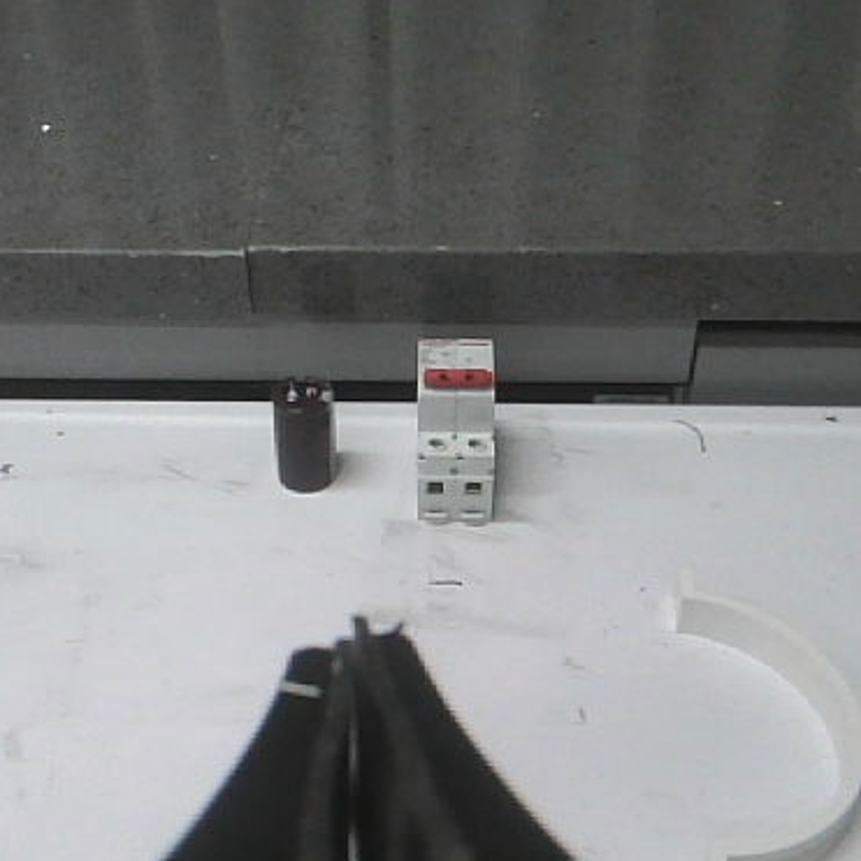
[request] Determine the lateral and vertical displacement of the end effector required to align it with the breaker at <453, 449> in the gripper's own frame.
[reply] Right: 4.8 centimeters and down: 12.7 centimeters
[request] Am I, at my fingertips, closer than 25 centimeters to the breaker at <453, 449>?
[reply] Nope
